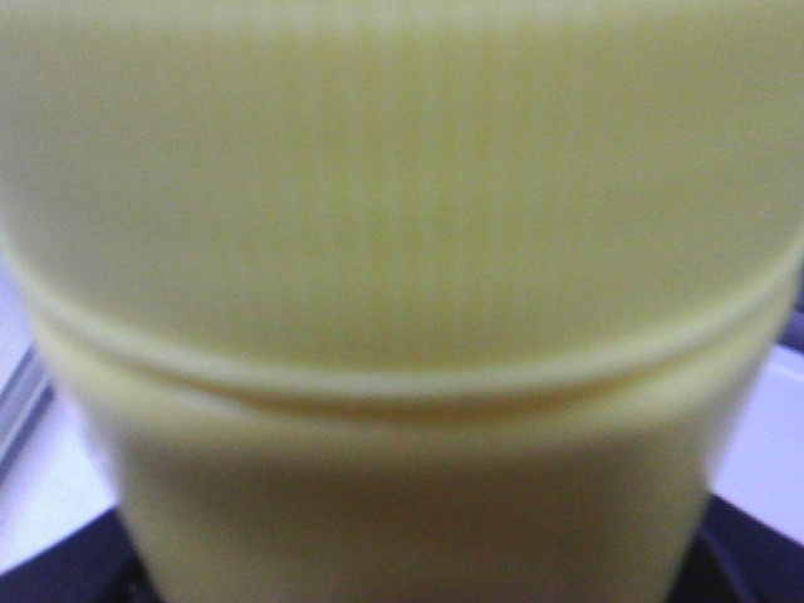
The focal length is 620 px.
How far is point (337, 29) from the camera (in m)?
0.112
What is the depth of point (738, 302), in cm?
16.5
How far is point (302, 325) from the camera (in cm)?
12.2
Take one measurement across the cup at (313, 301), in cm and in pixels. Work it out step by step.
Physical size ≈ 19.7 cm
Opposite edges: (25, 301), (790, 301)
Apparent size = 790 - 25 = 765 px
